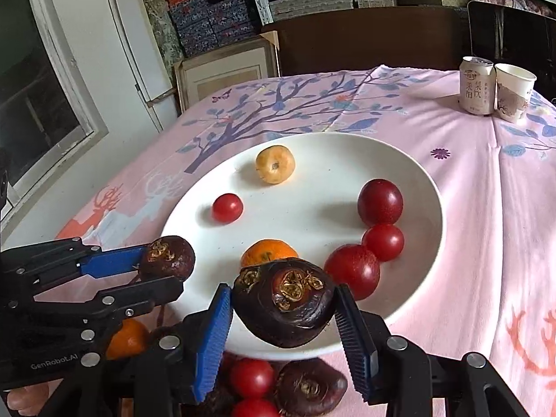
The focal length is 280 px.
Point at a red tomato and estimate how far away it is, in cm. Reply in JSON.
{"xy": [353, 266], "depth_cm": 17.0}
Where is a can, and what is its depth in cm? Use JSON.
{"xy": [478, 78], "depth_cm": 30.4}
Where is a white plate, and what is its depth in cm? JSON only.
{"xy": [311, 211], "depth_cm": 26.9}
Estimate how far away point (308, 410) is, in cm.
13.3
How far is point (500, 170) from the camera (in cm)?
24.6
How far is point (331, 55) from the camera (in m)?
1.063
